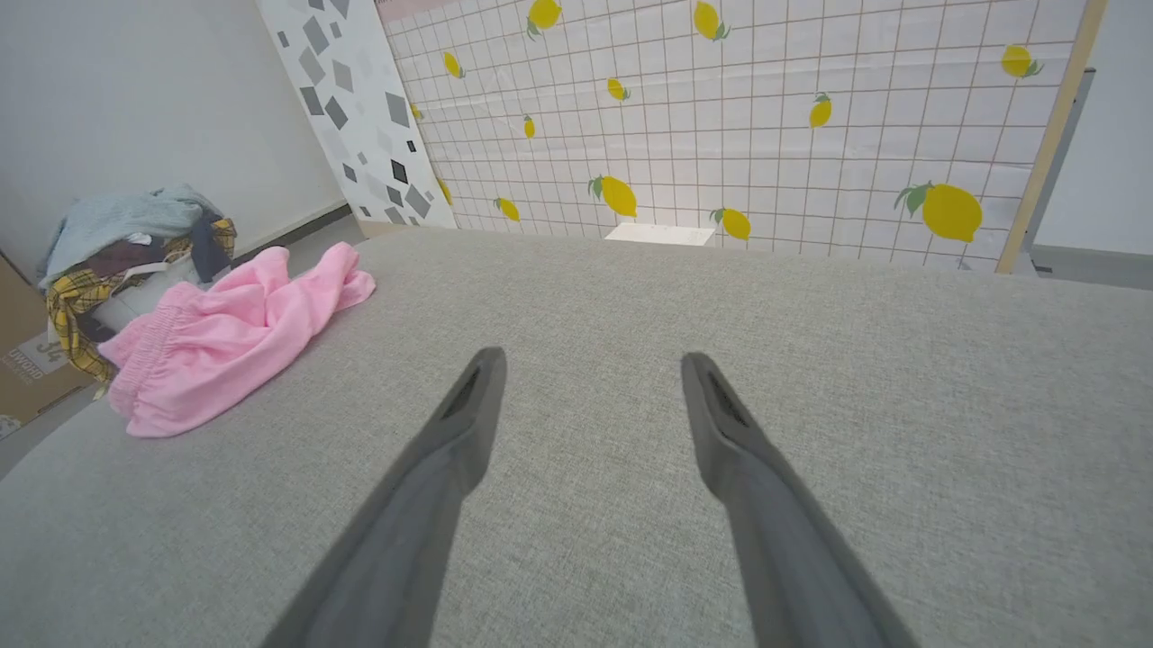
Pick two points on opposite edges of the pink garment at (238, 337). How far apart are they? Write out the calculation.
Physical size: about 7.9 cm
Edge pixels: (205, 292), (268, 378)
Size in pixels = sqrt((268 - 205)^2 + (378 - 292)^2) = 107 px
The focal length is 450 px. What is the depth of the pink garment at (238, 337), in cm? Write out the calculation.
Distance from the camera = focal length * physical size / size in pixels = 450 * 7.9 / 107 = 33.2 cm
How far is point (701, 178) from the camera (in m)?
0.85
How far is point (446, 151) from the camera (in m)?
1.17
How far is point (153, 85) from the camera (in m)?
1.40
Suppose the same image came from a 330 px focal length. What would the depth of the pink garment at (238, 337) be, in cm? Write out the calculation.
Distance from the camera = focal length * physical size / size in pixels = 330 * 7.9 / 107 = 24.4 cm
